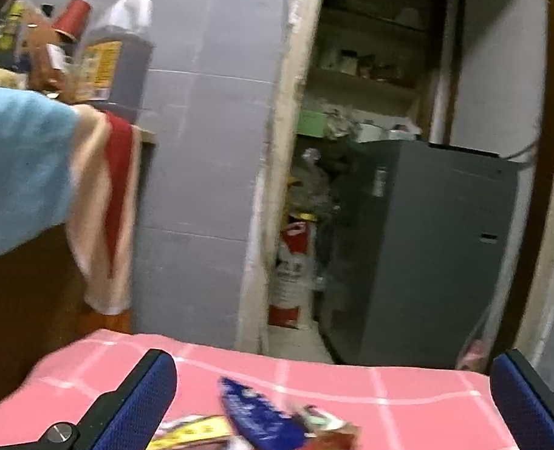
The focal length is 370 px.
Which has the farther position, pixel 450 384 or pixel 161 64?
pixel 161 64

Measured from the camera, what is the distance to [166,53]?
2.085 ft

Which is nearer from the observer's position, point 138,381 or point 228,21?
point 138,381

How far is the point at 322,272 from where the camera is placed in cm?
168.8

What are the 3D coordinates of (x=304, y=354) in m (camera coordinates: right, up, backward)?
(0.102, -0.517, -1.422)

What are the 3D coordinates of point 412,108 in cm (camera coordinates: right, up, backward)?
(74.2, 66.9, -193.3)

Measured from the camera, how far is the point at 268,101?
0.664 meters

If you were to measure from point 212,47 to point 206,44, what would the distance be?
0.040 feet

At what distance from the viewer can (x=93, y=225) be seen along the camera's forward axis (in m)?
0.421

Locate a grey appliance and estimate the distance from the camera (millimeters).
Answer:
[431,250], 1098 millimeters

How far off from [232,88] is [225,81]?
0.072 ft

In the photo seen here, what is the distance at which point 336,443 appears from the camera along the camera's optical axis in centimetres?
24.7

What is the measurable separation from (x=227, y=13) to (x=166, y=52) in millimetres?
136

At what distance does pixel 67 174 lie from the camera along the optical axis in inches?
13.56

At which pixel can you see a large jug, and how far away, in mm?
(121,56), 478 mm

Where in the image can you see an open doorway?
(419, 141)

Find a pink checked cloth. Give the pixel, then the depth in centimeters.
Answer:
(449,444), 26.5 centimeters

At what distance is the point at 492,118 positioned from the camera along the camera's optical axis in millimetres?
1349

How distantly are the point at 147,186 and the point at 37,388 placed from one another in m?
0.479

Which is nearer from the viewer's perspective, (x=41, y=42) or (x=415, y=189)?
(x=41, y=42)

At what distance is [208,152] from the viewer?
0.670 meters
